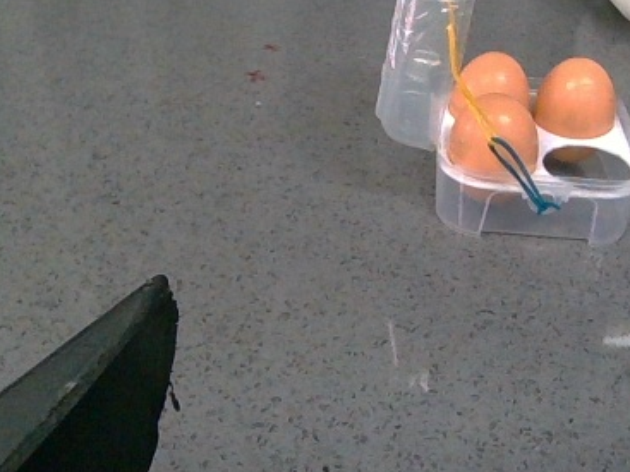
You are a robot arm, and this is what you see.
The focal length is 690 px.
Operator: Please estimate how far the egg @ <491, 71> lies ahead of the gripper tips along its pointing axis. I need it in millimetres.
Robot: 244
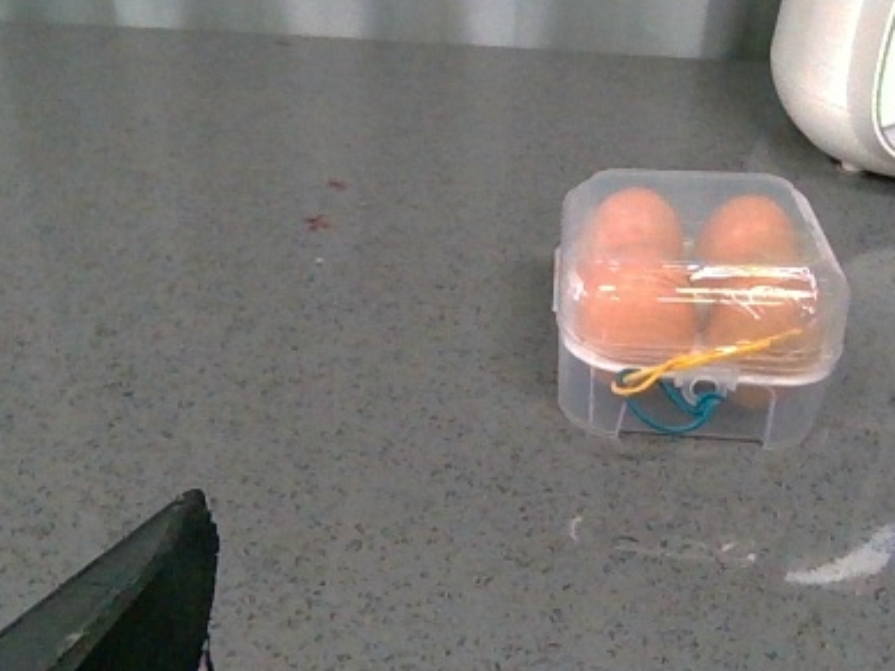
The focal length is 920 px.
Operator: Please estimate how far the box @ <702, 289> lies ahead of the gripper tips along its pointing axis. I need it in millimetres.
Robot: 198
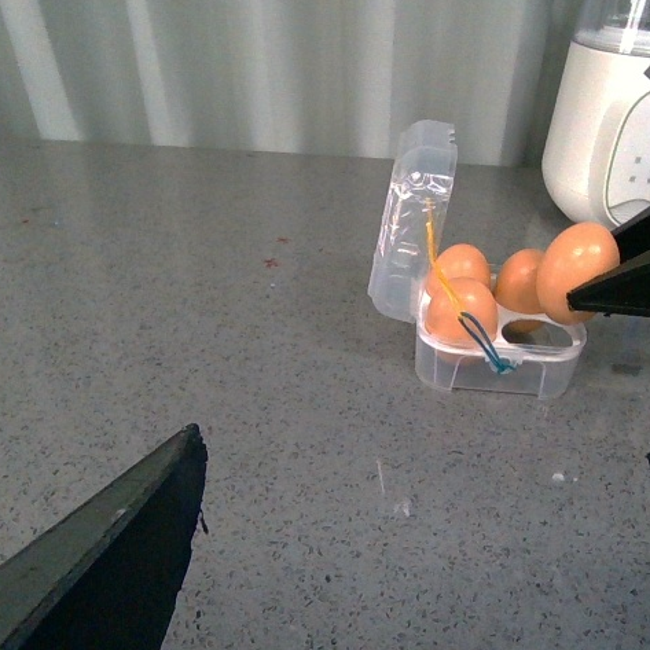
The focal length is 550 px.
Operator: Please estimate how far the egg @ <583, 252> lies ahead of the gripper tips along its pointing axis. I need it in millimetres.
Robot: 190
